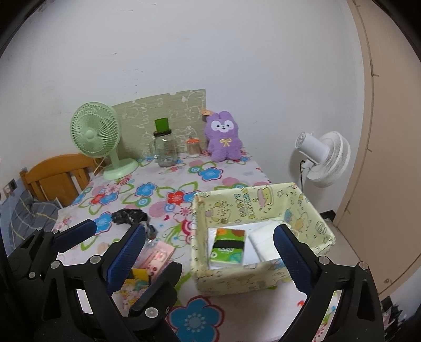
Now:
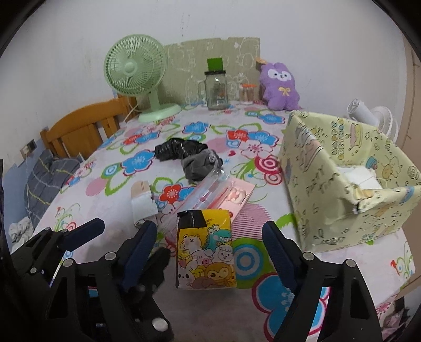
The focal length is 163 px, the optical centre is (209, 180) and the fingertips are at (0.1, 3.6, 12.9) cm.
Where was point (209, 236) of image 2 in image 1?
[136, 283]
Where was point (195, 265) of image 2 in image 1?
[130, 298]
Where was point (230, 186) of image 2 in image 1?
[157, 249]
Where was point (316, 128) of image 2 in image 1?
[219, 202]
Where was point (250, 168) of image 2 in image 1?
[177, 231]
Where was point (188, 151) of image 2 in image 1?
[133, 220]
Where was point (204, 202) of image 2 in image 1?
[138, 261]
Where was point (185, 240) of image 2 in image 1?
[124, 285]
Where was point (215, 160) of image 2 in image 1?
[148, 230]
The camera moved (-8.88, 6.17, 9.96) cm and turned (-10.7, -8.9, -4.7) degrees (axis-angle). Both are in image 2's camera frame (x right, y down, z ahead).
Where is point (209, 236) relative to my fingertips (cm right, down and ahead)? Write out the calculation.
Same point in image 1: (136, 283)
Lens distortion: too large to triangulate
Depth: about 13.3 cm
Right of the camera: about 0.0 cm
Down from the camera: about 4.8 cm
Offset = (right, down, depth) - fingertips = (0.0, 4.8, 13.3) - (0.1, 3.6, 12.9) = (-0.1, 1.2, 0.4) cm
Between the fingers? maybe
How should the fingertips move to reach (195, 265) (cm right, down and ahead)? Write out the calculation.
Same point in image 1: (130, 298)
Lens distortion: too large to triangulate
Depth: about 12.1 cm
Right of the camera: about -1.1 cm
Down from the camera: about 7.0 cm
Offset = (right, down, depth) - fingertips = (-1.1, 7.0, 12.1) - (0.1, 3.6, 12.9) = (-1.2, 3.4, -0.8) cm
Between the fingers? no
